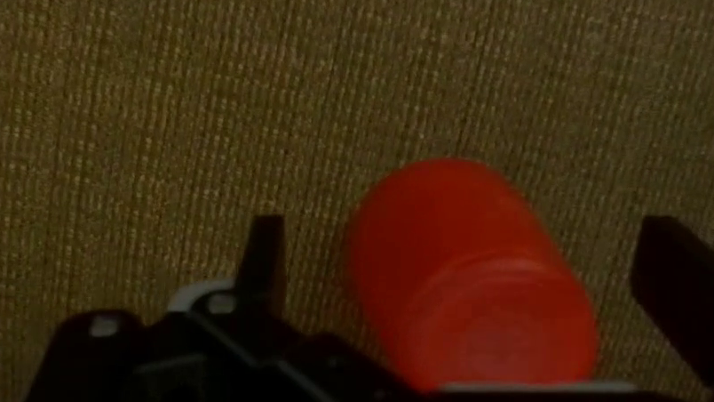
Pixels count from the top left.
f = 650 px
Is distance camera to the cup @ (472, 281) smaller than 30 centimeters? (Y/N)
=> Y
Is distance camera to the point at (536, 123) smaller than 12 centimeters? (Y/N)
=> N
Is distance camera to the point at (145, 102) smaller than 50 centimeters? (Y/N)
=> Y
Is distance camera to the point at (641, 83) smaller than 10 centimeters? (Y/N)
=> N
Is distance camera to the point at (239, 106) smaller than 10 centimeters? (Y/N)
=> N
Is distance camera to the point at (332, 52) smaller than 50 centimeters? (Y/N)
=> Y
